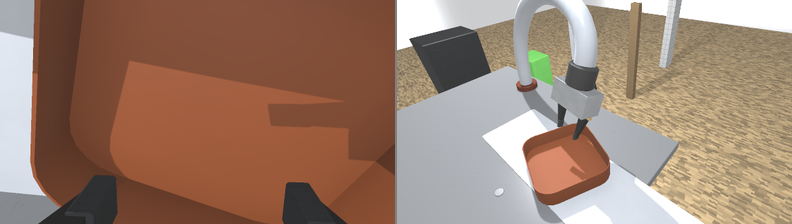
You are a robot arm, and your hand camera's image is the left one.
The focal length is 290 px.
- Please report the distance between the lens and the tray at pixel (x=245, y=91). A rough figure will do.
- 180 millimetres
- which one is more distant point (x=347, y=155) or point (x=143, y=43)
- point (x=347, y=155)
- How far away from the viewer does point (x=194, y=174) sit? A rough figure will do.
- 229 millimetres
- Point (x=248, y=12) vs point (x=322, y=163), which is nearer the lens?
- point (x=248, y=12)
- What distance separates point (x=292, y=172) from the camera? A rough figure will do.
- 216 millimetres
- Tell me how far into the scene point (x=154, y=122) sits, measured from the camera. A rough figure will do.
- 203 millimetres
- Can you estimate how far the tray at pixel (x=245, y=91) is from point (x=322, y=163)? A rough figure will do.
- 82 millimetres
